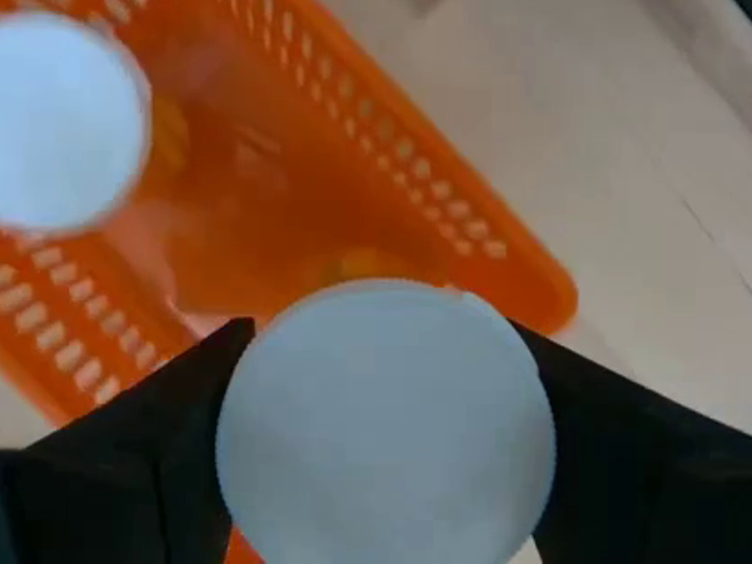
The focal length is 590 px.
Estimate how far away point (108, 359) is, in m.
0.165
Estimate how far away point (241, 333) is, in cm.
9.8
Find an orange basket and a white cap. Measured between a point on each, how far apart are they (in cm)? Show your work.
Orange basket: at (306, 191), depth ≈ 18.9 cm
White cap: at (44, 93), depth ≈ 12.0 cm
Difference across the image ≈ 5.4 cm
Depth difference = 18.9 − 12.0 = 6.9 cm
Distance = √(difference across the image² + depth difference²) = √(5.4² + 6.9²) = 8.8 cm
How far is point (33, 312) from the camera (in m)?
0.154
